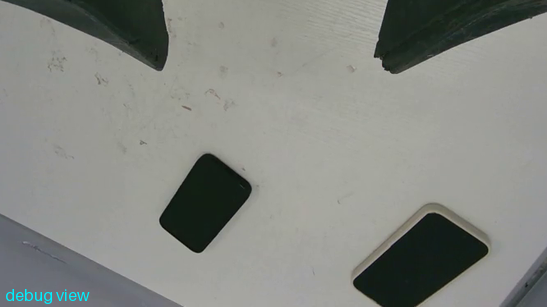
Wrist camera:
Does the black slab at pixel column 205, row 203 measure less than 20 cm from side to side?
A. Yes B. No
A.
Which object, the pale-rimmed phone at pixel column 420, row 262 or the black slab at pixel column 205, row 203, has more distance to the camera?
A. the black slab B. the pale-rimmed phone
A.
